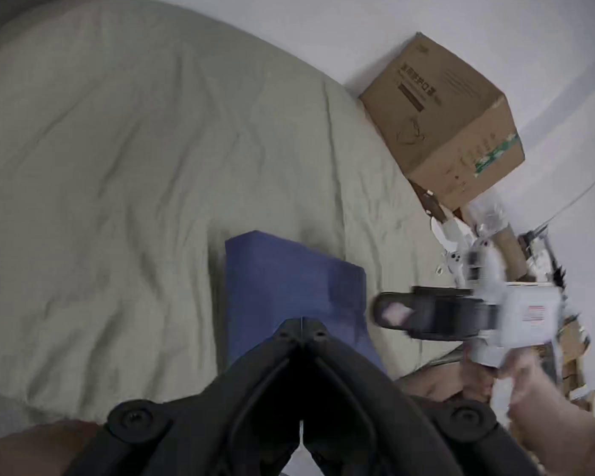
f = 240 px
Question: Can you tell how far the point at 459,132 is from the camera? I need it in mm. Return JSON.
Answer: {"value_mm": 657}

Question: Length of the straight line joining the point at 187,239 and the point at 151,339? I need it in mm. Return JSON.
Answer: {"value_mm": 112}

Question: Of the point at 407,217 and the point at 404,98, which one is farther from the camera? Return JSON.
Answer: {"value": "point at 404,98"}

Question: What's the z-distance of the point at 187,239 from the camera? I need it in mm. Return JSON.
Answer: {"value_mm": 245}

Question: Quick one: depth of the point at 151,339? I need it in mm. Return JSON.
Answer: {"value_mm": 179}

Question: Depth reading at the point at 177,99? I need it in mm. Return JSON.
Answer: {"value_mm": 335}

